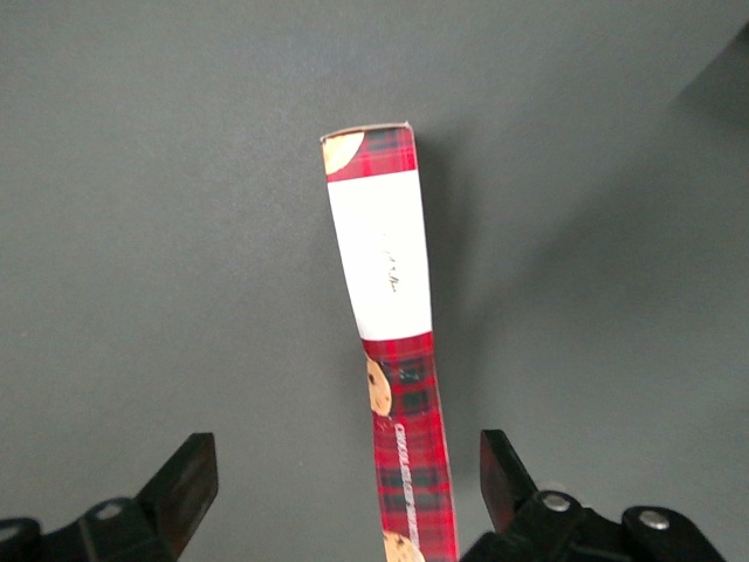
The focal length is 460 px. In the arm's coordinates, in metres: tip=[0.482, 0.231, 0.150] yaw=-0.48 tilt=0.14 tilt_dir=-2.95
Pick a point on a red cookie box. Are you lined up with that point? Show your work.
Red cookie box: pixel (390, 351)
Spot straight below the gripper: (368, 356)
Gap right in the image ≈ 0.011 m
Gap up in the image ≈ 0.005 m
Image right, in the arm's axes = (cos(yaw), sin(yaw)) = (cos(-0.48), sin(-0.48)) = (0.887, -0.462)
Image up, in the arm's axes = (-sin(yaw), cos(yaw)) = (0.462, 0.887)
Move = gap right × image right + gap up × image up = 0.011 × (0.887, -0.462) + 0.005 × (0.462, 0.887) = (0.012, -0.001) m
New position = tip + move = (0.482, 0.231) + (0.012, -0.001) = (0.494, 0.230) m
Length of the move = √(0.012² + (-0.001)²) = 0.012 m
Lined up (within 0.02 m)? 0.012 < 0.02, so yes
